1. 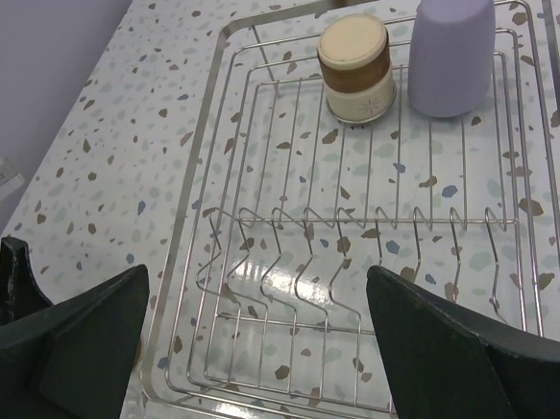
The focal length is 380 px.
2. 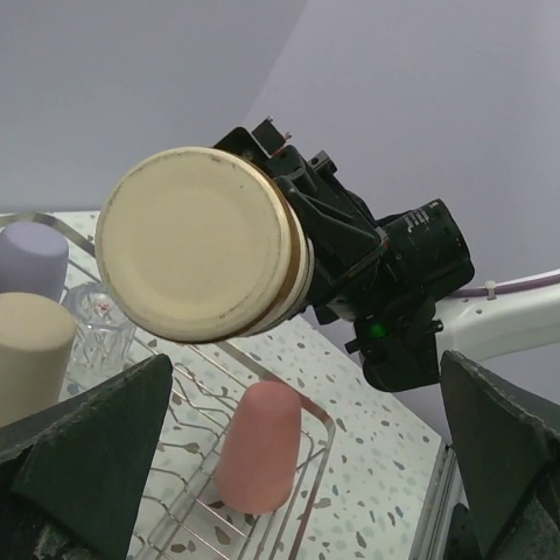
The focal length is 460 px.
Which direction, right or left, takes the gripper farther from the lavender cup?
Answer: right
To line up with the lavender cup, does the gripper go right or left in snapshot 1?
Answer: right
